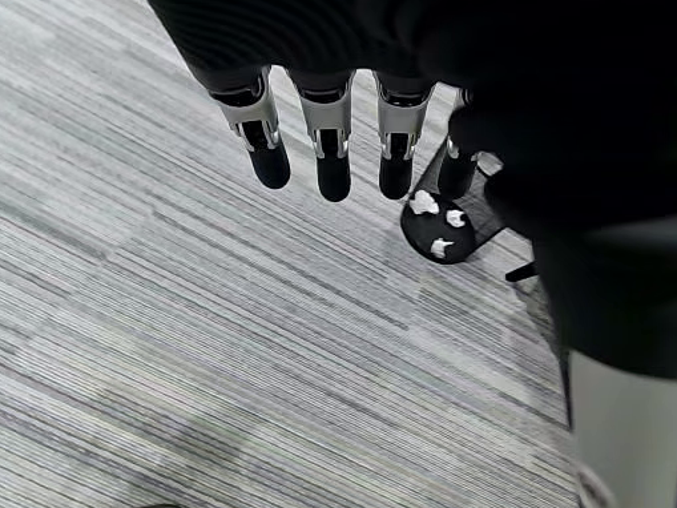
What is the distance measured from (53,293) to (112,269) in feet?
0.249

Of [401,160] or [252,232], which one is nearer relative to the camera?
[401,160]

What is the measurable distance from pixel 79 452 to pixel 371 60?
1.902ft

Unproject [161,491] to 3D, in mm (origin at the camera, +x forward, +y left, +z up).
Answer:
(496, 214, -288)

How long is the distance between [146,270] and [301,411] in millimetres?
308

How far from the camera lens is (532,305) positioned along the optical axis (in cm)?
83.0

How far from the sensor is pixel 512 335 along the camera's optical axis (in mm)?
777

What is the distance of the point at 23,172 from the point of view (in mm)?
642

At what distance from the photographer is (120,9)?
0.850 m

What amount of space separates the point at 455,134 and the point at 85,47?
914 millimetres

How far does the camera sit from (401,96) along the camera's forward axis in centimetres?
14.5

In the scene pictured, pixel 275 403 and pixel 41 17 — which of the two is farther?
pixel 41 17

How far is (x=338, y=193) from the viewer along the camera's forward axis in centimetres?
20.1

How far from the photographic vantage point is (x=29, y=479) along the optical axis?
464 mm

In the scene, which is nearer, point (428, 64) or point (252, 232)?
point (428, 64)

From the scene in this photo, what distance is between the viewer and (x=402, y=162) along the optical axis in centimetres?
18.3

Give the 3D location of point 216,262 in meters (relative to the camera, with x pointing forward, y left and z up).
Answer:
(0.668, 0.193, -0.015)

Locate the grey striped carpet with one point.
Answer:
(120, 286)
